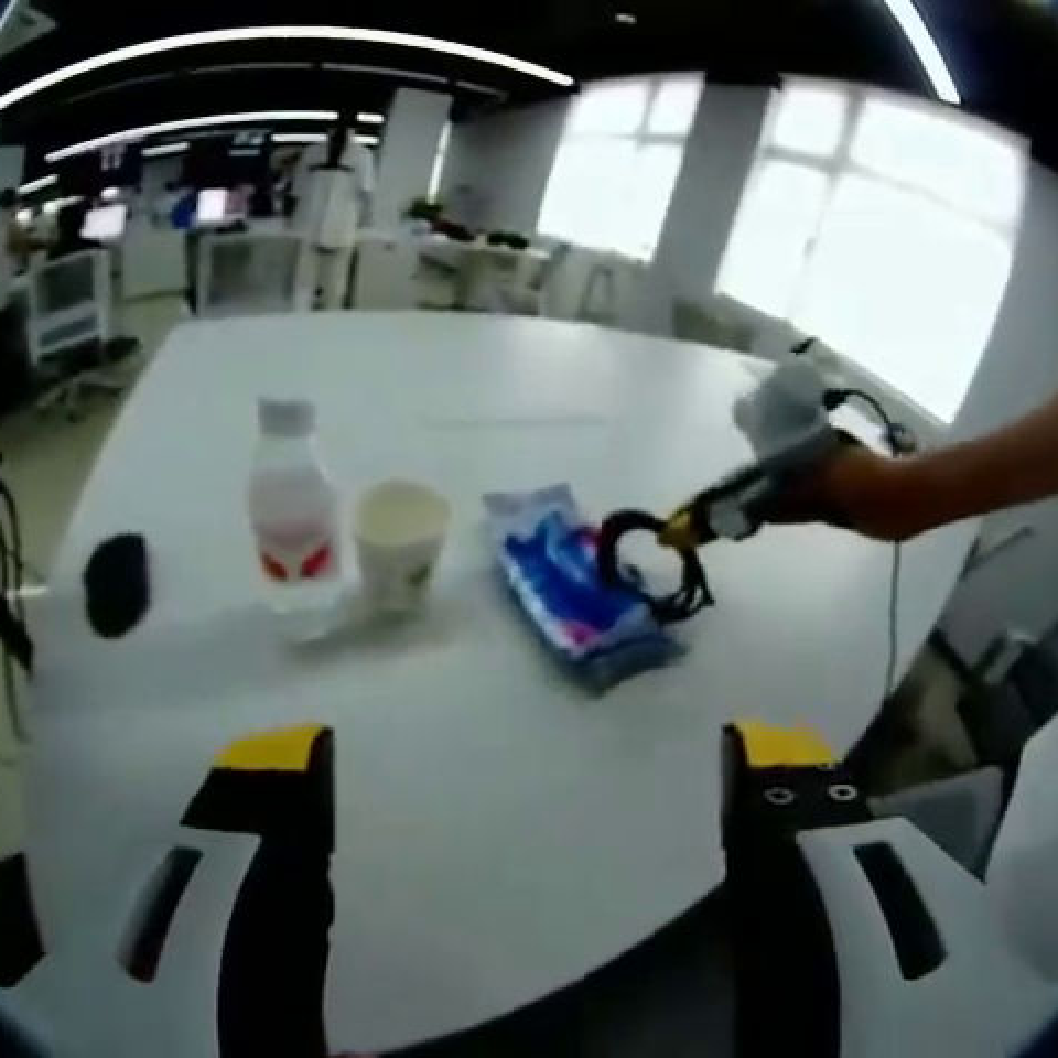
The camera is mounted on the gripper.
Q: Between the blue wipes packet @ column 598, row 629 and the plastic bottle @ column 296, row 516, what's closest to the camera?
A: plastic bottle
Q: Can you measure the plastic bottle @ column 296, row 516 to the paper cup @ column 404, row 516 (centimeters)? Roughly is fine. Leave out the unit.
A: 9
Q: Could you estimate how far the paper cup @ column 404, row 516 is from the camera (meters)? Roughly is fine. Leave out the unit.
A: 0.32
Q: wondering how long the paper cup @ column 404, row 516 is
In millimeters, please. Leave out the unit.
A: 95
